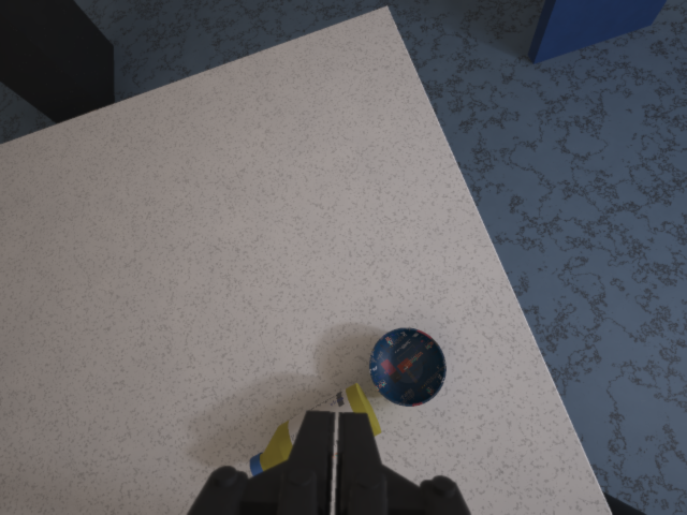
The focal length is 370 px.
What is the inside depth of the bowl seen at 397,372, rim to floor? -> 0.034 metres
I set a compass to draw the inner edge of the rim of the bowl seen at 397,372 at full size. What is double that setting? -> 0.092 metres
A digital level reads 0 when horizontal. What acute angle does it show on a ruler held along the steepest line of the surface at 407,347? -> 30°
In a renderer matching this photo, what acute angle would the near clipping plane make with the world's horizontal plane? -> 23°
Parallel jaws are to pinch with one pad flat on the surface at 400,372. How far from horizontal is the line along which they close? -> 89°
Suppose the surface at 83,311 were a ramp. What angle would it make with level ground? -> 0°
